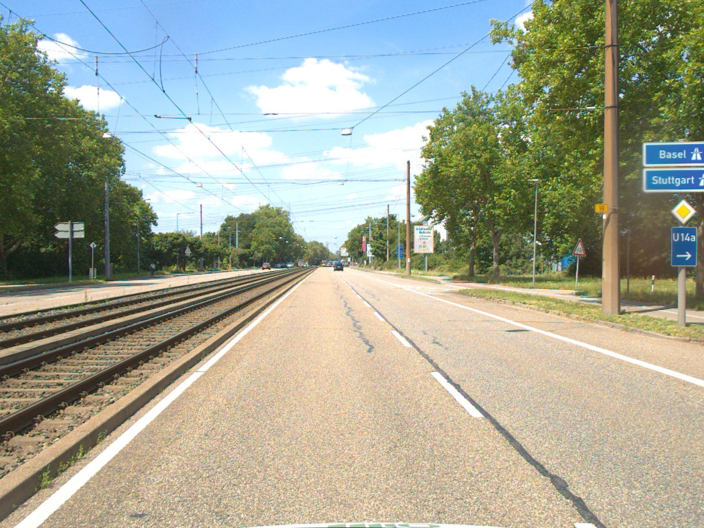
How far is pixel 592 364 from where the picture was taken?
11.2m

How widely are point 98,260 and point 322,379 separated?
72.9 m

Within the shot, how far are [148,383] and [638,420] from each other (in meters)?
5.81

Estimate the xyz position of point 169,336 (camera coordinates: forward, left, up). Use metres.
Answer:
(15.90, 4.10, -1.55)

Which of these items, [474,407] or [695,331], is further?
[695,331]

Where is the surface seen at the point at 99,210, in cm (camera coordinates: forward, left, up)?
(7487, 2667, 544)

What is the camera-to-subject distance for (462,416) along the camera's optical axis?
7205mm

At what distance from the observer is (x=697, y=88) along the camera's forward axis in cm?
1851

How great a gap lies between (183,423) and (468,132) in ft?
144

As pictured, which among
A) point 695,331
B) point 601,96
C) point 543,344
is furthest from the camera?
point 601,96

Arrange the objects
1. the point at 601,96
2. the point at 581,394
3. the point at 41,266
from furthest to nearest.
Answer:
1. the point at 41,266
2. the point at 601,96
3. the point at 581,394

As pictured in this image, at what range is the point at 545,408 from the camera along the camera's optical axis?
25.4ft

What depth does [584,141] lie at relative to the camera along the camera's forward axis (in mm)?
24417

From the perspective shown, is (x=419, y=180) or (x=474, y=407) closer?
(x=474, y=407)

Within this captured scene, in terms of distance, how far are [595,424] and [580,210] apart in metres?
48.1

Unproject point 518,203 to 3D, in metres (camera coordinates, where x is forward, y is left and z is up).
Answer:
(48.06, -11.22, 3.91)

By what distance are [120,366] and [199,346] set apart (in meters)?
3.05

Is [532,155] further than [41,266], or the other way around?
[41,266]

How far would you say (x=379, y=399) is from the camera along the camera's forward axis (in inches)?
317

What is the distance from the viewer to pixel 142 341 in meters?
14.9

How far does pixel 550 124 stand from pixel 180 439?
82.5 ft

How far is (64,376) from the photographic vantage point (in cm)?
1030

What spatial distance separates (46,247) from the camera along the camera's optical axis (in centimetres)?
7181
